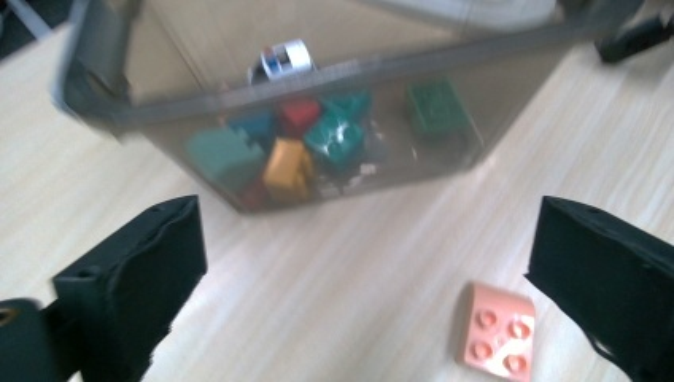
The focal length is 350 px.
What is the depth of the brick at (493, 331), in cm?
17.0
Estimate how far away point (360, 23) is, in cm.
33.3
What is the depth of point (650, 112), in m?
0.256
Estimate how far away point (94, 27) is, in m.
0.158
